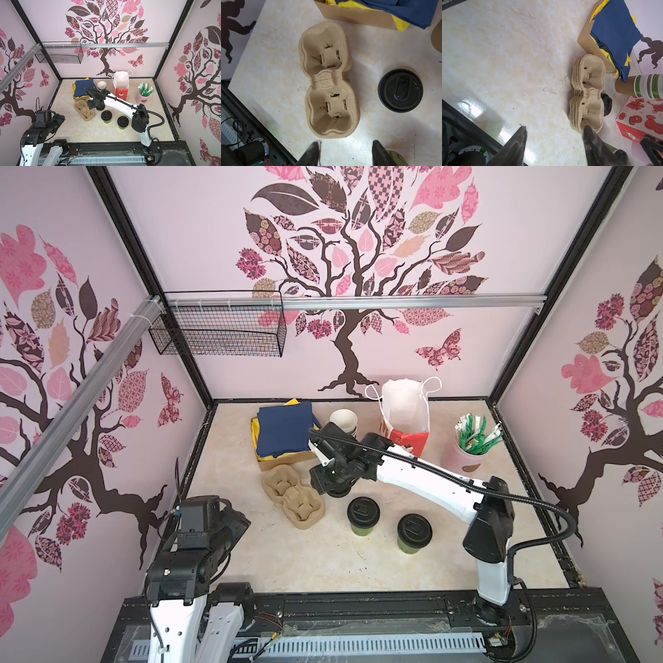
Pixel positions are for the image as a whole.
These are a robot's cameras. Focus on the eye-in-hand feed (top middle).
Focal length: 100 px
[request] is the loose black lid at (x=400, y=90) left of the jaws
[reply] No.
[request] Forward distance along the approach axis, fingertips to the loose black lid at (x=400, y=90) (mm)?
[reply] The loose black lid at (x=400, y=90): 127mm.
